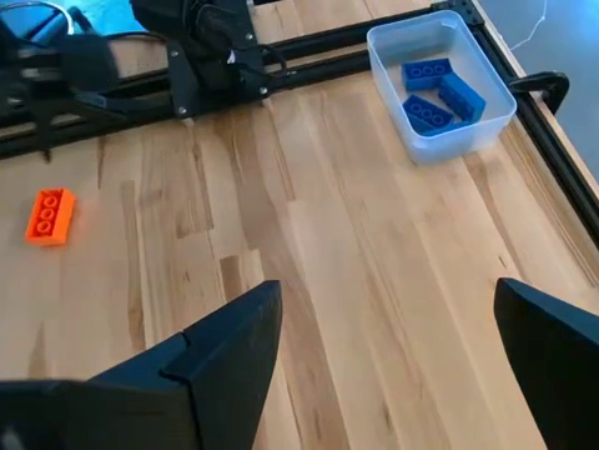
Operator: I'm about to grab the red-orange block. How wide is it?
A) 76 millimetres B) 43 millimetres C) 133 millimetres
Robot: B)
Operator: If I'm looking through this camera, how far away is the blue studded rectangular plastic brick at [423, 73]?
A) 5320 millimetres B) 1166 millimetres C) 2491 millimetres D) 546 millimetres
Robot: D)
